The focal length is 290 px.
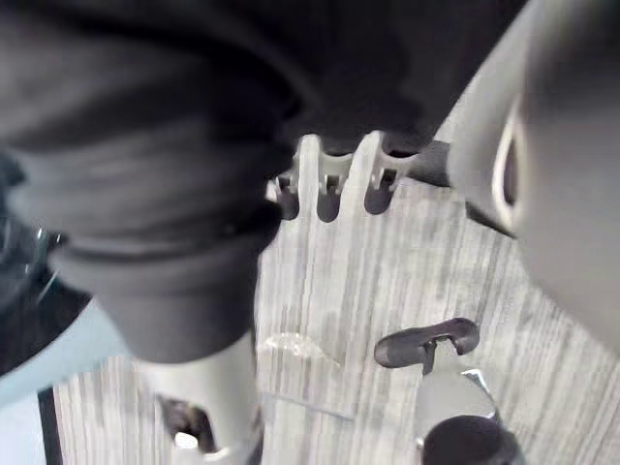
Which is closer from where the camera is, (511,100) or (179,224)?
(179,224)

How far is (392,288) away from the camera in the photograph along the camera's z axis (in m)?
0.571

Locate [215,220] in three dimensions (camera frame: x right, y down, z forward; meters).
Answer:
(-0.015, -0.004, 0.052)

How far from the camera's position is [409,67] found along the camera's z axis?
62mm

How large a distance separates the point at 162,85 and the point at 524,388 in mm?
730

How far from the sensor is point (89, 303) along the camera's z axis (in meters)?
0.482

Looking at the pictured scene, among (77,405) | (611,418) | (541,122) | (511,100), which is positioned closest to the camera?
(541,122)

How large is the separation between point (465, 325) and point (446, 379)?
0.208 m

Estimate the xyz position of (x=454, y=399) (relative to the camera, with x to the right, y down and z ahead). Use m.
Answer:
(0.174, 0.177, 0.333)

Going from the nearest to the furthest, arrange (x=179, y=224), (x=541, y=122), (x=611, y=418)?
(x=179, y=224) < (x=541, y=122) < (x=611, y=418)

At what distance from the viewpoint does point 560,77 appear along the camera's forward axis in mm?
78

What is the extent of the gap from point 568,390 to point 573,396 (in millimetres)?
16

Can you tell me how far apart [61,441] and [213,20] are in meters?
1.461

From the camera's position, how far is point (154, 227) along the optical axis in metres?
0.048

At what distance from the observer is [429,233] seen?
1.754 feet

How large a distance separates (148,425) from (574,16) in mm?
1089

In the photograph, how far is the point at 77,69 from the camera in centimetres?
3.8

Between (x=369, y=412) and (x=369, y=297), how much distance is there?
260 millimetres

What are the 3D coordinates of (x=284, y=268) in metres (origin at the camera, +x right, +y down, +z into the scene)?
(-0.038, 0.052, 0.624)

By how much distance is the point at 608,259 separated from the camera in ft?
0.259

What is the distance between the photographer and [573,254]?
9.2cm

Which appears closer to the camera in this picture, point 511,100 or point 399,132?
point 399,132

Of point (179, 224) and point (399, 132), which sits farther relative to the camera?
point (399, 132)
